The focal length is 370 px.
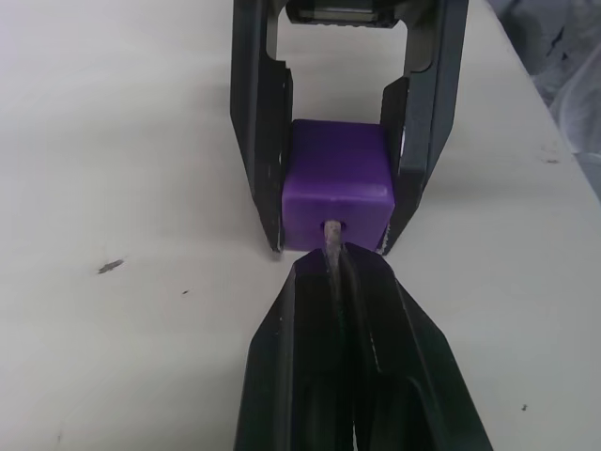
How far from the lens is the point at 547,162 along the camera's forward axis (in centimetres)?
12.7

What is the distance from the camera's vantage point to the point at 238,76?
0.089 meters

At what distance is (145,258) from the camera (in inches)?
4.26

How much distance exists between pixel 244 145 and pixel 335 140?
26 millimetres

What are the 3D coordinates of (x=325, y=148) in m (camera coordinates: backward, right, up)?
(-0.100, 0.007, 0.020)

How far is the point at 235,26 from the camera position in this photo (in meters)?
0.088

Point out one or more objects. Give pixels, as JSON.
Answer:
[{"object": "lace", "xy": [330, 238]}]

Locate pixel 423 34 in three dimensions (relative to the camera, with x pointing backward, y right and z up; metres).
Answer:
(-0.093, 0.031, 0.048)

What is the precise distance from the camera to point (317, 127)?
10.6 cm

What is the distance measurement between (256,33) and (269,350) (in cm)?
7.1

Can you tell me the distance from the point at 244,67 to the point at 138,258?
6.2cm

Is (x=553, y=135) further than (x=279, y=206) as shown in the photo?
Yes

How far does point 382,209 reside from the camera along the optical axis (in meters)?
0.093

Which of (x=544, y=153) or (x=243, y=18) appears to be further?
(x=544, y=153)

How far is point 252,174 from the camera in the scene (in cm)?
9.4

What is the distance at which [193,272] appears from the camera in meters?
0.106
